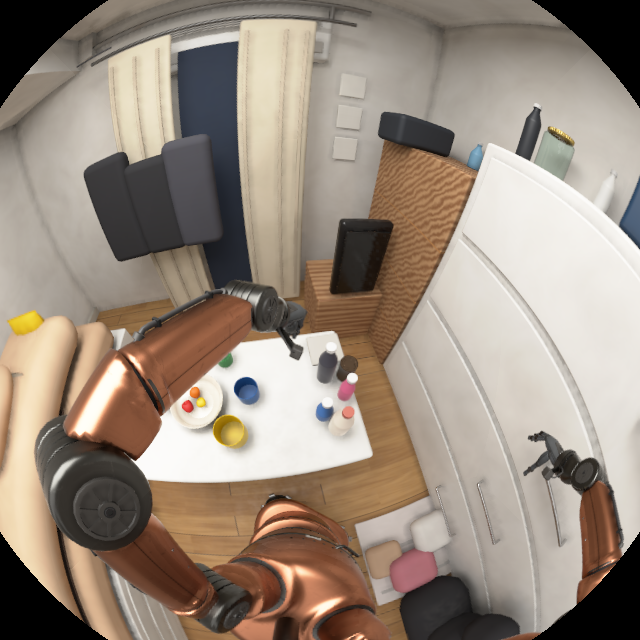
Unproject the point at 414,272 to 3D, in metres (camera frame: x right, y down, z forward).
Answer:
(0.516, -0.260, 1.175)

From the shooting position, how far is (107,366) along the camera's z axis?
12.1cm

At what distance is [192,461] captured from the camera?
619mm

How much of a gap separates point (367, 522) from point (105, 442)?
1.519m

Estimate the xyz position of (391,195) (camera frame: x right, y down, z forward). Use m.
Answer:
(0.440, -0.766, 1.235)

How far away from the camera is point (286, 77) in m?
0.724

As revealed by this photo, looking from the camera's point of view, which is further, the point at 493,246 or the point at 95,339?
the point at 95,339

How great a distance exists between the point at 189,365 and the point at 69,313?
103.61 inches

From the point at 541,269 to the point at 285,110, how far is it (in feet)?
4.536

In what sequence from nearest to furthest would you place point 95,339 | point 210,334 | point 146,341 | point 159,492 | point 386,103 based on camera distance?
point 146,341, point 210,334, point 95,339, point 159,492, point 386,103

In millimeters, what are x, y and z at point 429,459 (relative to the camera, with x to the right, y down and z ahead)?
(674, 859, 1134)

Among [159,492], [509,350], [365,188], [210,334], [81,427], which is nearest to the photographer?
[81,427]

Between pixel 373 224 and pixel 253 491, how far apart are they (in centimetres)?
170.8

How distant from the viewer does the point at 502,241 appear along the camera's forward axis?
60.2 cm

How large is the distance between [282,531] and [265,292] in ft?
2.263

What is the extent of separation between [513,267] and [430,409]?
89.0 cm

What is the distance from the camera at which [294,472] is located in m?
0.650

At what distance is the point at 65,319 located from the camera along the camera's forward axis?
695 millimetres

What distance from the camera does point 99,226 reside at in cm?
119.4

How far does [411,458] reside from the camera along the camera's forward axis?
4.254 ft

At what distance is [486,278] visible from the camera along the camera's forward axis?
28.04 inches

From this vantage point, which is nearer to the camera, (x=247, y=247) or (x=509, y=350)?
(x=509, y=350)

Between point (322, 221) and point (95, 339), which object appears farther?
point (322, 221)
